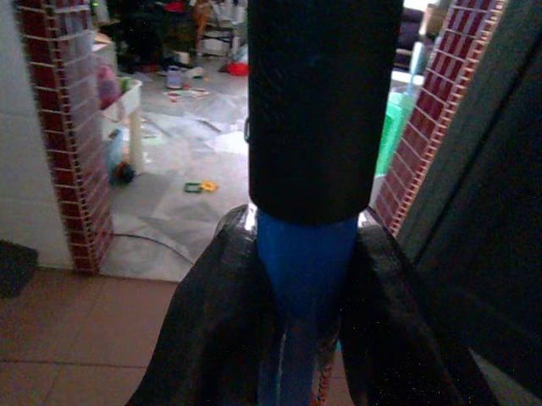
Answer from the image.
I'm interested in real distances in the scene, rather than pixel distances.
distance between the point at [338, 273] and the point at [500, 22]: 34.6 inches
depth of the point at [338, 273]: 2.7 inches
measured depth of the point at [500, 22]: 28.2 inches
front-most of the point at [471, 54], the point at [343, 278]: The point at [343, 278]
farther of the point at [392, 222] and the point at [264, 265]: The point at [392, 222]
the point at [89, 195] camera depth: 36.6 inches
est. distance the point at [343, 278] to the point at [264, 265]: 0.7 inches
